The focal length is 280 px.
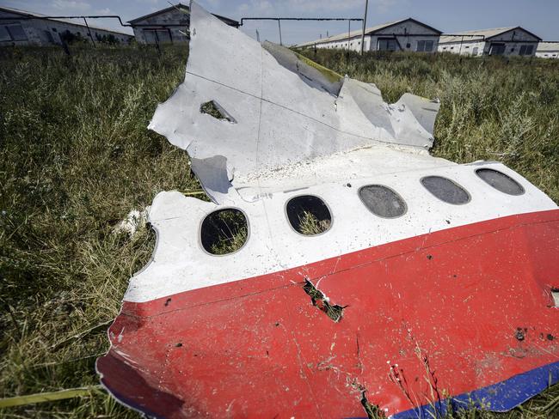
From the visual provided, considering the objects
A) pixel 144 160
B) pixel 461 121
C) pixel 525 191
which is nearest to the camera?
pixel 525 191

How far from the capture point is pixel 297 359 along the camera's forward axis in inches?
52.8

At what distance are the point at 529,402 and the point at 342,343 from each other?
3.14 feet

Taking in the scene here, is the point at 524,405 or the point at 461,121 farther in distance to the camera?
the point at 461,121

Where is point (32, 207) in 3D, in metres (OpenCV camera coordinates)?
(-2.25, -0.02, 2.55)

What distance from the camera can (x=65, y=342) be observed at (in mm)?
1623

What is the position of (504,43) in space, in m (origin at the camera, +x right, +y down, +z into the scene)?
(27.51, -20.35, 34.28)

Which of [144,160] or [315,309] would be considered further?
[144,160]

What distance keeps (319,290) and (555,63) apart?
2160cm

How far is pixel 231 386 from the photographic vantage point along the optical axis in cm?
123

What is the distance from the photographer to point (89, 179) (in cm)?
300

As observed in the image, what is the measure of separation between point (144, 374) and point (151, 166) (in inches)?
109

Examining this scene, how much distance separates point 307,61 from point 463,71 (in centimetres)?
935

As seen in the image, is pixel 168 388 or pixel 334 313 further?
pixel 334 313

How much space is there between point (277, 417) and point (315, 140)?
2.18m

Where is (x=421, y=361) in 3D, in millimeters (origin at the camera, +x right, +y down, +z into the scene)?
(697, 748, 1373)

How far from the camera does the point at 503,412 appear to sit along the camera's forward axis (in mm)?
1312

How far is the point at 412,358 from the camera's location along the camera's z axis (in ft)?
4.54

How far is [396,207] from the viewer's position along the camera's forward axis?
74.8 inches

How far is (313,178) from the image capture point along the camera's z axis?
2307 millimetres

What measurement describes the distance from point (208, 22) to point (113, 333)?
241 cm

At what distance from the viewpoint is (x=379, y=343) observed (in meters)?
1.41

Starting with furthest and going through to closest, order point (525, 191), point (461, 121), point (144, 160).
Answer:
point (461, 121) > point (144, 160) > point (525, 191)
